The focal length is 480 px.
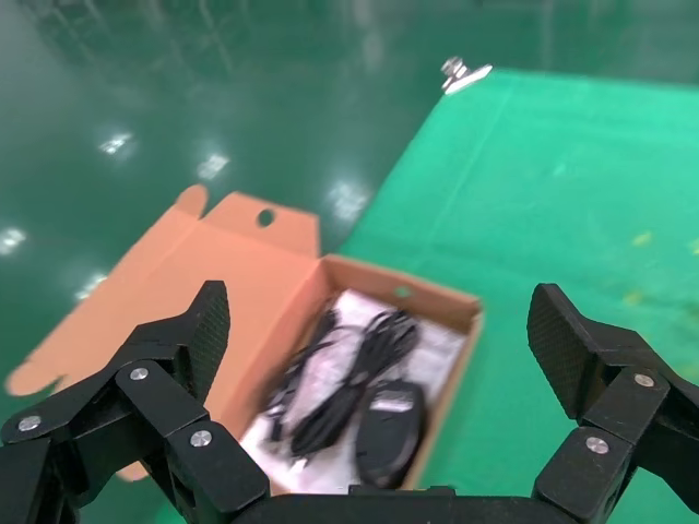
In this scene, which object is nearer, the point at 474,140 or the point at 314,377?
the point at 314,377

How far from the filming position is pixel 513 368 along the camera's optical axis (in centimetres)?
42.0

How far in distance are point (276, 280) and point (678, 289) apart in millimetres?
383

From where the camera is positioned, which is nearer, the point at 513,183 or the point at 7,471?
the point at 7,471

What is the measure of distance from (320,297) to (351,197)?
0.533 ft

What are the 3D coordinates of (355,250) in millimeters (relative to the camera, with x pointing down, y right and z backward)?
(-13, 7, -551)

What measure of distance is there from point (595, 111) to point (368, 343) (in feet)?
1.403

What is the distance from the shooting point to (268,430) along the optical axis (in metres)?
0.426

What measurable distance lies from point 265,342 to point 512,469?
0.237 m

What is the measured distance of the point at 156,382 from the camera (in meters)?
0.102

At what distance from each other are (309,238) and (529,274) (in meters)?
0.253

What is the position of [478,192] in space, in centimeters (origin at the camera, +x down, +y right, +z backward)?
(-8.2, 15.4, -56.4)

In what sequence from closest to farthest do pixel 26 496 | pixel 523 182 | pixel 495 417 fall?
pixel 26 496 → pixel 495 417 → pixel 523 182

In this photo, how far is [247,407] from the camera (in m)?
0.427

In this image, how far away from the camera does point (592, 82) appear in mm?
633

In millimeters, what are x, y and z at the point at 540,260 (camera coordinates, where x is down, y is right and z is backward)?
(-2, 195, -485)

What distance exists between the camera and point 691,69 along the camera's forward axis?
1.974ft

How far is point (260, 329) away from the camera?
1.490 feet

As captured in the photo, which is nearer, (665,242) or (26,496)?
(26,496)

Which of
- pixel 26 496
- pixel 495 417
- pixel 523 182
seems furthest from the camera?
pixel 523 182

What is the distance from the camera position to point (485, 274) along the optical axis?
487 millimetres

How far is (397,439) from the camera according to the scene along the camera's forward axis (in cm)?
38.1

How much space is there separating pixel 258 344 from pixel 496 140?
1.303 ft
